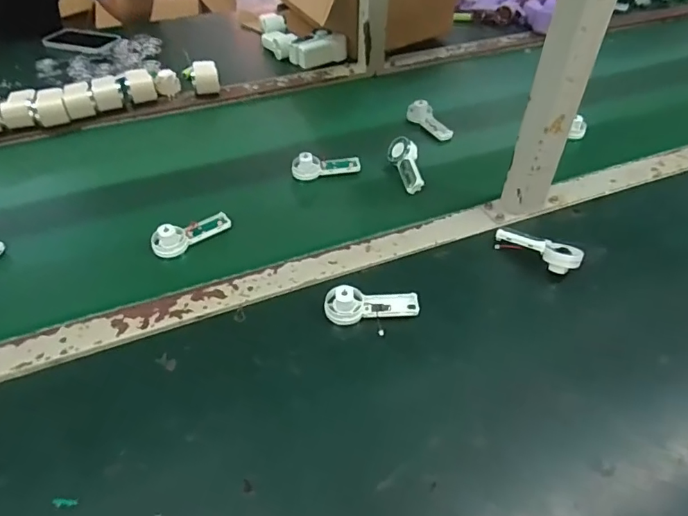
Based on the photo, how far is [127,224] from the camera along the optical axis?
0.59m

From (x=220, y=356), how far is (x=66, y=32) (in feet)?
2.80

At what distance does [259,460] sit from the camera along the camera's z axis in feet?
1.35

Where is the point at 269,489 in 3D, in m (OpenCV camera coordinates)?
(-0.059, 0.183, 0.395)

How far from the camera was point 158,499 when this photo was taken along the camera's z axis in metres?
0.39

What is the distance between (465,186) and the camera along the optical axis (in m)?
0.67

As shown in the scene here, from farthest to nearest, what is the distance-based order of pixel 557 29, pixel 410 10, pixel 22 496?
pixel 410 10, pixel 557 29, pixel 22 496

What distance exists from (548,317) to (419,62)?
614 millimetres

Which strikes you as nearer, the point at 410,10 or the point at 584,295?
the point at 584,295

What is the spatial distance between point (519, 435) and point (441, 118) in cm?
52.9

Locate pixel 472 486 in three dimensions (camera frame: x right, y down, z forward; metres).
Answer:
(0.103, 0.182, 0.400)

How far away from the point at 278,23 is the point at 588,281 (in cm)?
76.1

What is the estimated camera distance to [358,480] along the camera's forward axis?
1.304 ft

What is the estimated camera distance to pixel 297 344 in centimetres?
48.4

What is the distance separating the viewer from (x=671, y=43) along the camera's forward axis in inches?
41.69

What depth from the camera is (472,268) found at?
1.789 ft

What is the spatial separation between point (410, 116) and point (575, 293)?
1.331ft

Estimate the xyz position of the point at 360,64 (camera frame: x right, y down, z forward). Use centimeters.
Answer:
(3.0, -35.4, 91.3)

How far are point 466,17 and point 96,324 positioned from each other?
0.96 meters

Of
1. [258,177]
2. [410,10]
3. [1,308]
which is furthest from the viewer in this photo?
[410,10]

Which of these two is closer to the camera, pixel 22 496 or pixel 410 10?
pixel 22 496

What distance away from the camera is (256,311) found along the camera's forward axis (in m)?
0.52
